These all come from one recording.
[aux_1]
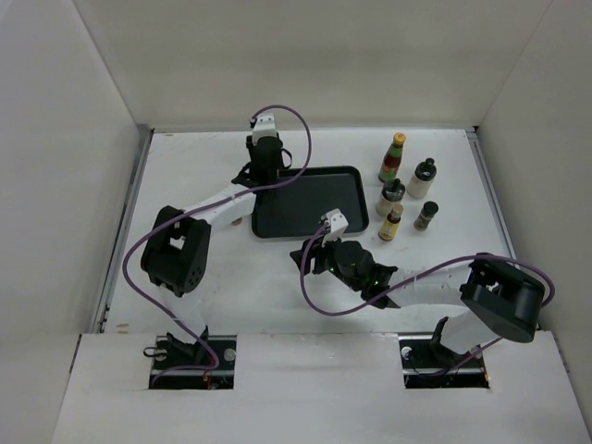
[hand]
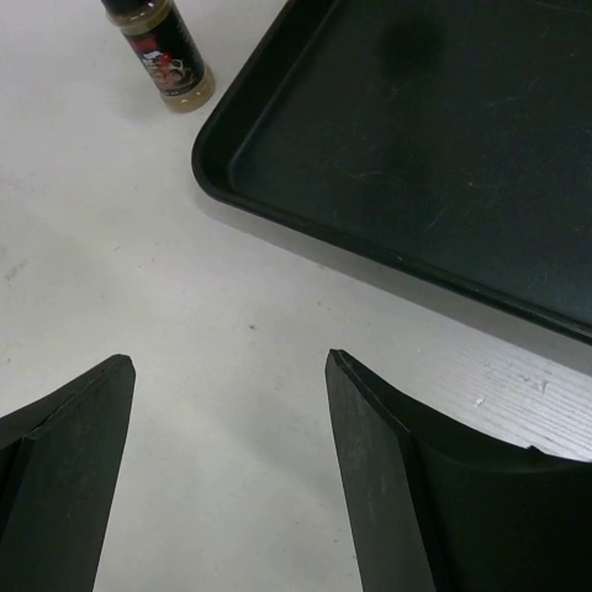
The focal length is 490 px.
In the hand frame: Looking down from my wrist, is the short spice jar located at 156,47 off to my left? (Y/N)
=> Y
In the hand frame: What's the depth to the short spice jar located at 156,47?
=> Approximately 0.29 m
